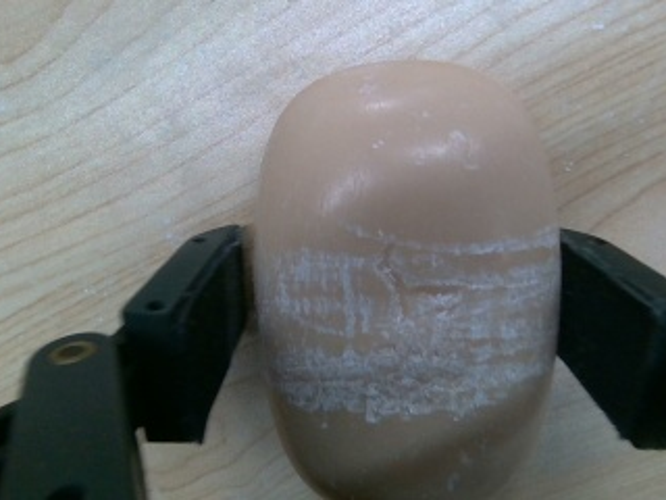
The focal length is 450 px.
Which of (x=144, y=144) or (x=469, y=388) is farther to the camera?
(x=144, y=144)

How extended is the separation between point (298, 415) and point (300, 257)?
0.027 m

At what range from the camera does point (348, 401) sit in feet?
0.235

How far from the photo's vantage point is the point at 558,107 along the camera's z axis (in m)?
0.094

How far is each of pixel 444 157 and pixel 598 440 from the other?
89mm

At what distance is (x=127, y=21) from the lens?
96 millimetres

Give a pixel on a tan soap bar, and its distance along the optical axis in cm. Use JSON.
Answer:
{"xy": [406, 282], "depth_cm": 6.7}

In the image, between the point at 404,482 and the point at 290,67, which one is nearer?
the point at 404,482

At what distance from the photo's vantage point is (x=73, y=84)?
0.099 metres

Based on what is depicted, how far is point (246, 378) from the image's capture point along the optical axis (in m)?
0.109

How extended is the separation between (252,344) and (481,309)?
5.1cm

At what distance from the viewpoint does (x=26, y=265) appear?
0.355ft

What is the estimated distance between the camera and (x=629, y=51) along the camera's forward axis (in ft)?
0.299

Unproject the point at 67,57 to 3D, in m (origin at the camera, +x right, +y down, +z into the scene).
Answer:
(-0.057, -0.041, 0.098)

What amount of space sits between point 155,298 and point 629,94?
0.331ft

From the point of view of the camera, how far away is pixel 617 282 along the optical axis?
6.8 cm

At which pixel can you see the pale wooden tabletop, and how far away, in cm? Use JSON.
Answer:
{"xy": [38, 134], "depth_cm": 10.2}

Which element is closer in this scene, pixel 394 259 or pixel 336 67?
pixel 394 259

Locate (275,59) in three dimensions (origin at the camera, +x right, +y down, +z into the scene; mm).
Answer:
(-12, -40, 95)
